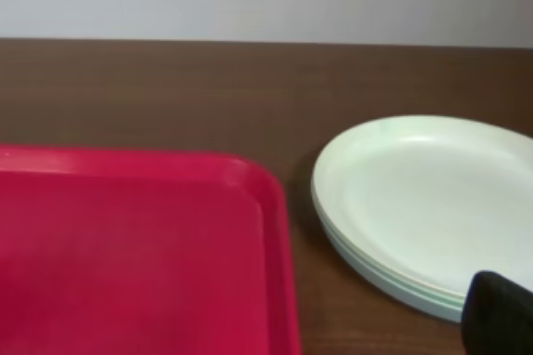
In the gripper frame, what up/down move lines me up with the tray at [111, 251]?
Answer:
Down 15.0 cm.
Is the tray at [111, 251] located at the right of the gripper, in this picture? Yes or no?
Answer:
No.
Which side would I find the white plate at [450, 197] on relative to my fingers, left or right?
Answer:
Right.
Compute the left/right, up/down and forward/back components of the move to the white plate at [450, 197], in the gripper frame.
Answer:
Right 17.0 cm / down 14.5 cm / forward 24.3 cm.
